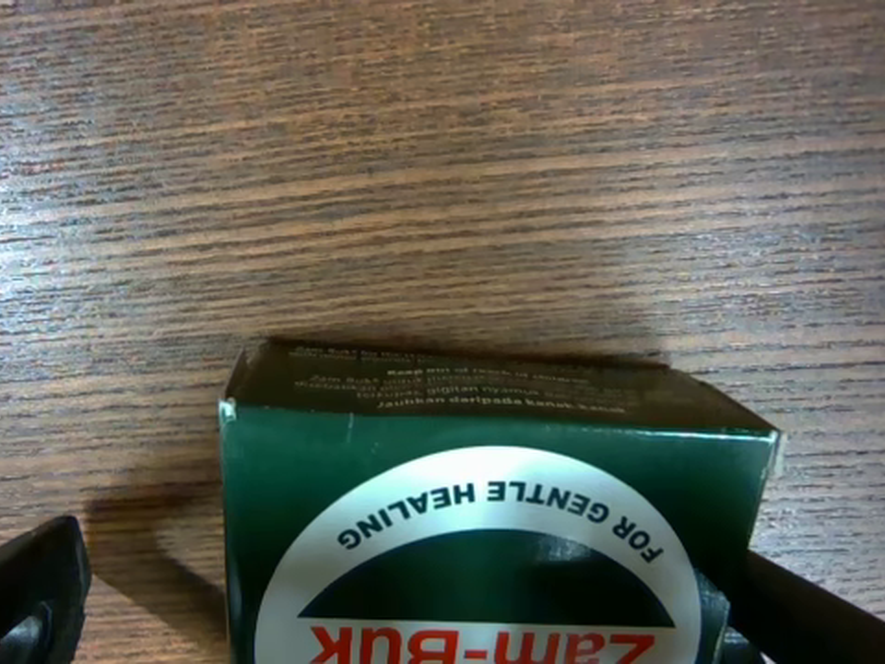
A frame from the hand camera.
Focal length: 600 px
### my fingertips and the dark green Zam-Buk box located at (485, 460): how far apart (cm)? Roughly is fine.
About 3cm

